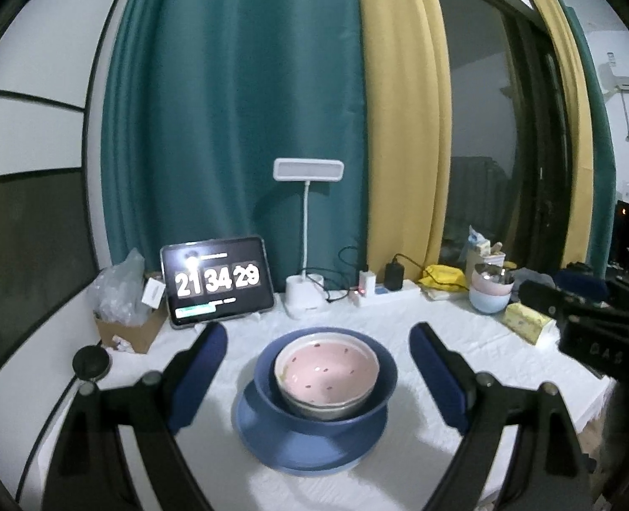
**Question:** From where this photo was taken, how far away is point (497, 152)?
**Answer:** 107.3 cm.

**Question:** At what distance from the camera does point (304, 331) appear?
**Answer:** 34.0 cm.

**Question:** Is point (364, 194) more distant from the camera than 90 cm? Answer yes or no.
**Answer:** No.

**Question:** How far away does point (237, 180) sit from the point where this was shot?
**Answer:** 58.7 cm.

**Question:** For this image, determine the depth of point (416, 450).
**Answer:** 23.9 cm.

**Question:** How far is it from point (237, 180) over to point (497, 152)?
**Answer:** 134.5 cm.

